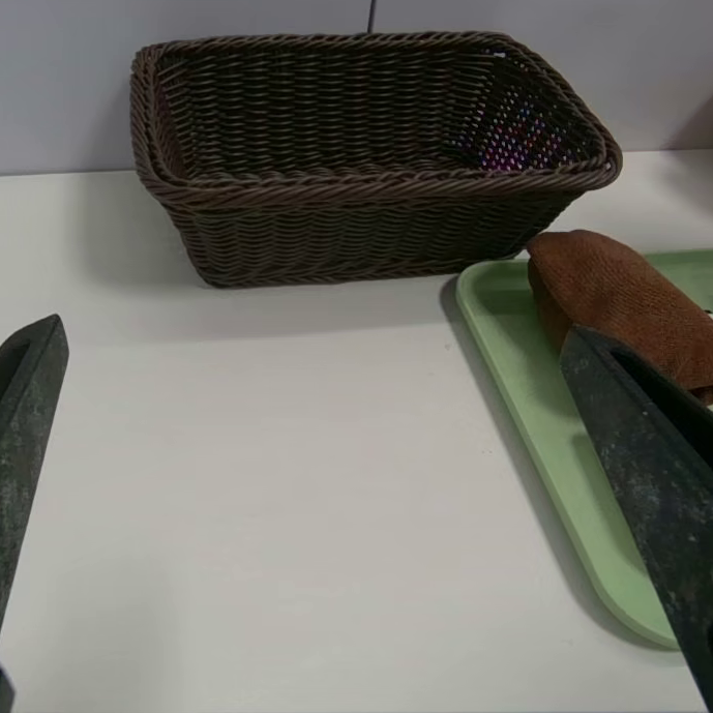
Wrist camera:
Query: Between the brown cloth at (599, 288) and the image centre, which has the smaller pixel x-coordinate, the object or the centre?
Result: the centre
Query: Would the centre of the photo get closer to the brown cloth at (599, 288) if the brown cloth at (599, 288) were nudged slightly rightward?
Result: no
